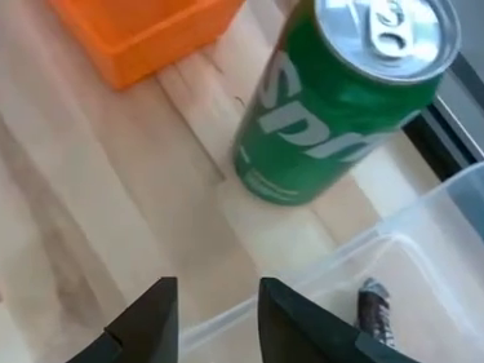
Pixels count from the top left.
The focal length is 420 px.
[request] Is the orange basket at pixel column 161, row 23 positioned less than 10 centimetres from the arm's fingertips? Answer in JSON.
[reply] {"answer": false}
[request] For alignment with the soda can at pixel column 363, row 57, is a left correction of the hand required? Answer in JSON.
[reply] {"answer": false}
[request] The soda can: still ahead of the fingertips after they advance 4 centimetres in the direction they face? Answer in JSON.
[reply] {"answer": true}
[request] How far above or below the gripper's pointing line does the soda can sit in the in-hand camera? I need it in centimeters. A rough figure will do. Answer in JSON. Positive means up.
[reply] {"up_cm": 6}
